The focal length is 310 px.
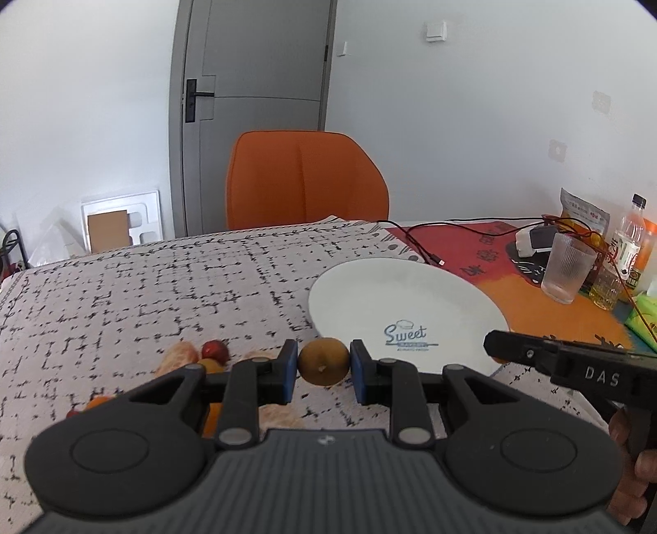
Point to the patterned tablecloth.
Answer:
[123, 296]

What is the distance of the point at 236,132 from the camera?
1.467 meters

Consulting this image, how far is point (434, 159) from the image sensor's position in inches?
39.78

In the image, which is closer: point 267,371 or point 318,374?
point 267,371

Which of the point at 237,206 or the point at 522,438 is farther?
the point at 237,206

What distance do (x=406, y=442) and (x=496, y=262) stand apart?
21.83 inches

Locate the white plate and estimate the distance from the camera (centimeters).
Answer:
[361, 288], 34.4 centimeters

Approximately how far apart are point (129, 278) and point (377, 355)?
322 millimetres

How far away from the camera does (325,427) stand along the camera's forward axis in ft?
0.673

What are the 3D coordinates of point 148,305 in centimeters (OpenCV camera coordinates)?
(-19.8, 3.5, 29.9)

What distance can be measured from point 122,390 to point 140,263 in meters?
0.231

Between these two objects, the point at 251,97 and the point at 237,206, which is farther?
the point at 251,97

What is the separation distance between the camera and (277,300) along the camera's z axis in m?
0.337

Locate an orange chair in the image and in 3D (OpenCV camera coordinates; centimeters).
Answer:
(306, 181), at (-5.2, -25.4, 80.9)

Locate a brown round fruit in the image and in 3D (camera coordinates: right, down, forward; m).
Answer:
(323,362), at (-0.001, 0.038, 0.129)

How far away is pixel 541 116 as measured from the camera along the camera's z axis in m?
0.599

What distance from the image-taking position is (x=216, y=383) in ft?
0.293

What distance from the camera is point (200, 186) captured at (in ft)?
4.967

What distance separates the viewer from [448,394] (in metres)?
0.086

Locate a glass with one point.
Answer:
(569, 267)

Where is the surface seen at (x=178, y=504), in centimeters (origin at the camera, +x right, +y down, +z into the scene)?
(-2.5, 3.9, 3.6)

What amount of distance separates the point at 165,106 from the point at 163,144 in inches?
8.11
